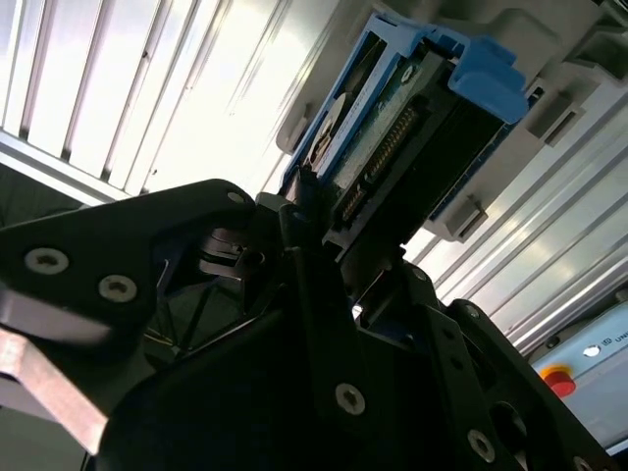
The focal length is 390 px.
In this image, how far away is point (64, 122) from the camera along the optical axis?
36.0 centimetres

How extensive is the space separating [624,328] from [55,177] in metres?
0.61

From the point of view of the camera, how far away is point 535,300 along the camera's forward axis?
1.447ft

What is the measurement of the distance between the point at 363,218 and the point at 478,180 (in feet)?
0.92

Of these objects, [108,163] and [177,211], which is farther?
[108,163]

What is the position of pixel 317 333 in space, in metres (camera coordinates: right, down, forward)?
(0.001, 0.019, 0.075)

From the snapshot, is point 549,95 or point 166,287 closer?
point 166,287

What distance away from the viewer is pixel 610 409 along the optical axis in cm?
48.4

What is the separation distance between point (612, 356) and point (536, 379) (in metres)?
0.44

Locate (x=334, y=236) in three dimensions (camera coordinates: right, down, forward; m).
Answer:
(0.007, 0.001, 0.124)

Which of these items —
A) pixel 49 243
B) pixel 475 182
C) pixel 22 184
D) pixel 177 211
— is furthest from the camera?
pixel 22 184

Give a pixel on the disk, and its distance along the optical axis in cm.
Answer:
(392, 147), 11.0 cm

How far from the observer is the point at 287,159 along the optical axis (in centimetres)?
36.9

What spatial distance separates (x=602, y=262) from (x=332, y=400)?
1.517 feet

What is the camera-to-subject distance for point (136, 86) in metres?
0.34

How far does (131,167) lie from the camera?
1.251 ft

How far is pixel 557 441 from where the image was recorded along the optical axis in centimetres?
8.3

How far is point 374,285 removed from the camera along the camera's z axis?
12.9 centimetres
